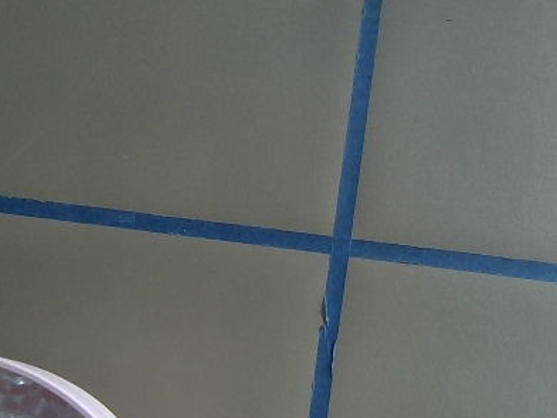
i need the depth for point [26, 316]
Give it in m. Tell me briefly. 0.369 metres, roughly.
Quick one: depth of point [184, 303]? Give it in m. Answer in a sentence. I'd say 0.364 metres.
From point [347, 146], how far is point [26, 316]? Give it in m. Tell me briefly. Roughly 0.206 metres in a straight line.
